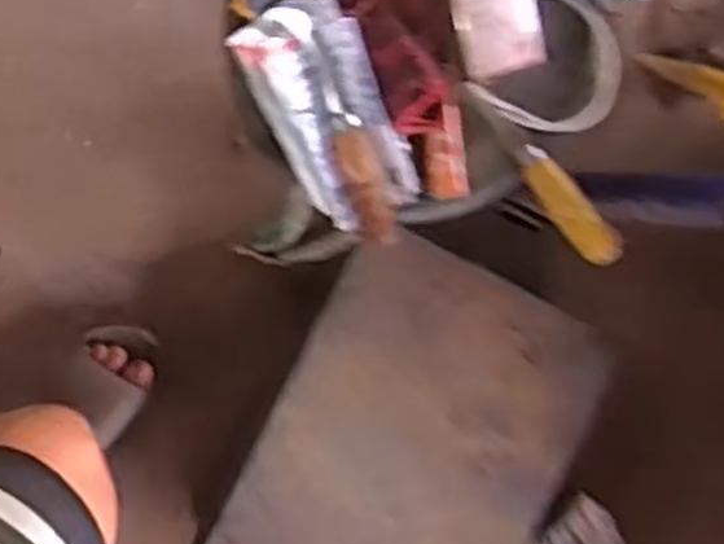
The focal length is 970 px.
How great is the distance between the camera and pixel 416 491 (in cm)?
102.5

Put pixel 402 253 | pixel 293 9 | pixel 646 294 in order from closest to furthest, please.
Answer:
1. pixel 293 9
2. pixel 402 253
3. pixel 646 294

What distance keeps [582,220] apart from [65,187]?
56.0 centimetres

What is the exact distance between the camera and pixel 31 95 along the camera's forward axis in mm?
1007

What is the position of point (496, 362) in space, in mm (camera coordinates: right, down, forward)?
(131, 89, 1017)

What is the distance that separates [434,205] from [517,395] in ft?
1.202

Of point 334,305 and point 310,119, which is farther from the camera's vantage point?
point 334,305

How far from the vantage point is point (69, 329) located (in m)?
1.033

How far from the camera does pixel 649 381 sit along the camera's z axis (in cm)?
146.8

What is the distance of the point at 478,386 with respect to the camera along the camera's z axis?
1.016 meters

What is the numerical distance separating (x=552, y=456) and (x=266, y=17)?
573 mm

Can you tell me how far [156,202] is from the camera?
1018 millimetres

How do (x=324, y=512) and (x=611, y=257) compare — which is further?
(x=324, y=512)

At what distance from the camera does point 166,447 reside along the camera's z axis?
106.7cm

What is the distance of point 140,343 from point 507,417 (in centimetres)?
38.1

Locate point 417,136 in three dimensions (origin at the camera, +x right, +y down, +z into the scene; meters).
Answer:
(0.040, -0.101, 0.731)

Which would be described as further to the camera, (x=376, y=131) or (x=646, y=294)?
(x=646, y=294)

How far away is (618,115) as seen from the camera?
1190 millimetres

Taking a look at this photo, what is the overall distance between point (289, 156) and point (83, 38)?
0.444m

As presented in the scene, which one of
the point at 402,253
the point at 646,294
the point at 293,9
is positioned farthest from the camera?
the point at 646,294

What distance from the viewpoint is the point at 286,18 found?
2.239ft

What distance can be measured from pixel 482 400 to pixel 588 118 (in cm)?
36.8

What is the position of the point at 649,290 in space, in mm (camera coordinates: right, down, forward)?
(386, 22, 1415)
